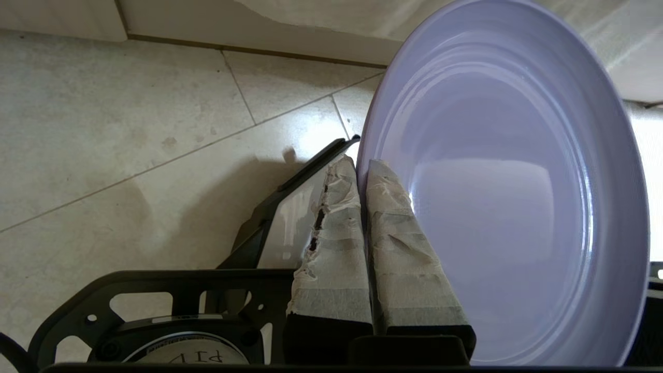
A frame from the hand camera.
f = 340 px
> Distance between the floor tiles near 129,129 and the point at 331,75 please
Use centimeters.
40.1
> Distance between the purple plate near 508,196 and the point at 264,158 please
Use centimeters.
54.9
> Distance between the point at 522,169 and the point at 499,277 please
Use centimeters.
6.1
> Distance between the point at 192,61 and the point at 588,333 please
Use centimeters.
65.8
> At what distance from the camera does the purple plate near 508,196 appear (centimeters)?
18.3
> i need the depth for the floor tiles near 129,129
Use centimeters.
57.5
